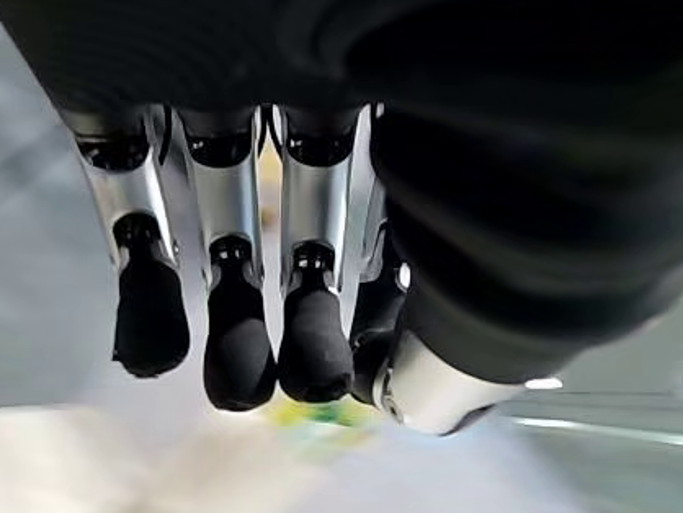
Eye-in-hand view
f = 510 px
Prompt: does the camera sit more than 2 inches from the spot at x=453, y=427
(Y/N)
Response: Y

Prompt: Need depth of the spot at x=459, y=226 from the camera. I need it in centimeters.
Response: Its depth is about 6.8 centimeters.

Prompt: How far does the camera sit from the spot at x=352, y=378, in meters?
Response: That's 0.130 meters.

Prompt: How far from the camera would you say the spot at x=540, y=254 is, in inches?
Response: Maybe 2.5 inches.

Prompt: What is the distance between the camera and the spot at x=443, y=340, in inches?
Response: It's 3.6 inches away.

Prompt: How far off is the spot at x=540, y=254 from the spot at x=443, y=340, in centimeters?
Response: It's about 3.2 centimeters.

